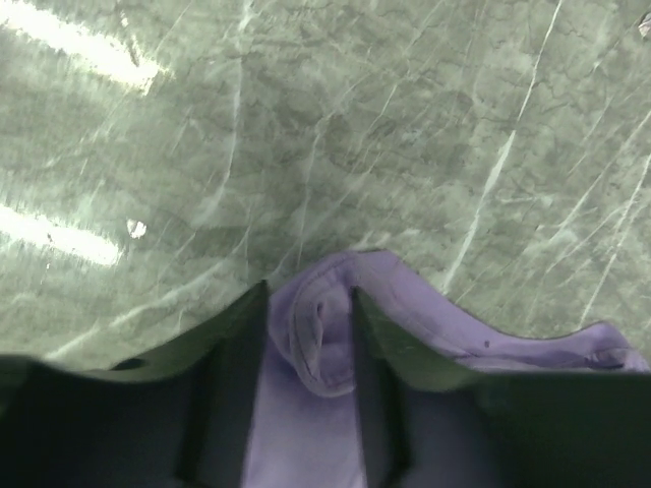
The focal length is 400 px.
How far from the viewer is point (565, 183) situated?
0.208 meters

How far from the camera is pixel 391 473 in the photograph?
70mm

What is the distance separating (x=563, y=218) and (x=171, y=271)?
0.201 meters

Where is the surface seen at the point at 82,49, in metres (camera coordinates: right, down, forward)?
(-0.079, -0.065, 0.130)

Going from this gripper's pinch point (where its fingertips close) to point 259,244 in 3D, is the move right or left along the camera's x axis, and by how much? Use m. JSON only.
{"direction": "left", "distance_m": 0.021}

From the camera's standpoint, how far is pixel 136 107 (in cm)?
14.0

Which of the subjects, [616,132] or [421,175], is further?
[616,132]

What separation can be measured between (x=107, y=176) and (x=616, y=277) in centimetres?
28.2

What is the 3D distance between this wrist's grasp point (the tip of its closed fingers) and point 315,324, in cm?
2.5

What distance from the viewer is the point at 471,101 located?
0.177 meters

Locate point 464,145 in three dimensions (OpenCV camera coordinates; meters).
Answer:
(0.065, -0.046, 0.183)

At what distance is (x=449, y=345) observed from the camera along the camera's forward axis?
0.212 meters

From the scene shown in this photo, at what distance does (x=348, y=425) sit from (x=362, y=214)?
105 mm

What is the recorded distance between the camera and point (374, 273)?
0.605 ft

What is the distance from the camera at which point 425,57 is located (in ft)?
0.539

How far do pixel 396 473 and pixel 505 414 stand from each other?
44 millimetres

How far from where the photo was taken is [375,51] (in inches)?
6.21

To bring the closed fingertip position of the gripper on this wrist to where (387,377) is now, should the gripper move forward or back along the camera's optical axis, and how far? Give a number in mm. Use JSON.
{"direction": "back", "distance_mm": 80}

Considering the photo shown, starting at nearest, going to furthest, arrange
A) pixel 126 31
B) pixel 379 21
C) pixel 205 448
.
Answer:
pixel 205 448 → pixel 126 31 → pixel 379 21

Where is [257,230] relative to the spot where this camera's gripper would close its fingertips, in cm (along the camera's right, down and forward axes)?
(-2.2, -2.5, 1.8)

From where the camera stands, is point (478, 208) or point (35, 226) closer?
point (35, 226)

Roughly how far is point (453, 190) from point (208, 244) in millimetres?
115

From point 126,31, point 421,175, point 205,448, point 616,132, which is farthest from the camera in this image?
point 616,132

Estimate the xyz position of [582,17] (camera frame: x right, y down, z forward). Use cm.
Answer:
(11.8, -10.4, 18.0)

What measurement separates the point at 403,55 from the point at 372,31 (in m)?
0.016

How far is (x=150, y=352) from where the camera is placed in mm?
84

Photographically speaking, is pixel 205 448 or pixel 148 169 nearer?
pixel 205 448
